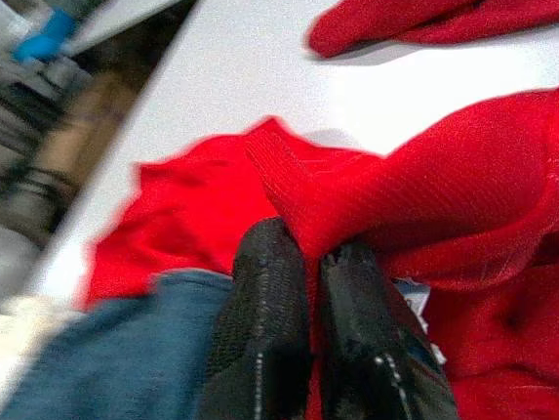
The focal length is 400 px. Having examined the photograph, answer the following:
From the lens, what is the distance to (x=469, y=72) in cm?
30.8

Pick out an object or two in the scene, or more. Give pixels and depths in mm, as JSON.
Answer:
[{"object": "red shirt", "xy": [393, 216], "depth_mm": 76}]

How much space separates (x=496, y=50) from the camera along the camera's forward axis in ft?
0.998

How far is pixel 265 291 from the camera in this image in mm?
64

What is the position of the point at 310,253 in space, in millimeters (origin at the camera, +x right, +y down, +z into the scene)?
(6, 8, 75)

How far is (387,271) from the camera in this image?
88 millimetres

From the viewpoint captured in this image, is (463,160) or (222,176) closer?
(463,160)

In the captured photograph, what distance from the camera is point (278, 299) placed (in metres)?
0.063

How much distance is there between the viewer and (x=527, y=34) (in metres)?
0.296

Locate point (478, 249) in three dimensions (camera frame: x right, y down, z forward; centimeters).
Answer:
(4.5, 0.9, 9.0)

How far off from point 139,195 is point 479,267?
0.361 m

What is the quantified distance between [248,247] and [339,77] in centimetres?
35.4

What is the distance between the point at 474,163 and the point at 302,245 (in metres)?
0.040

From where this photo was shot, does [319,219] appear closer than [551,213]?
Yes

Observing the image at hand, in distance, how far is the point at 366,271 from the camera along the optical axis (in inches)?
2.67

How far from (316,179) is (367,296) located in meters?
0.029

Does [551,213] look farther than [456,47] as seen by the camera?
No

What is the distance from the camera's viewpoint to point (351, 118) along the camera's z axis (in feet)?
1.173
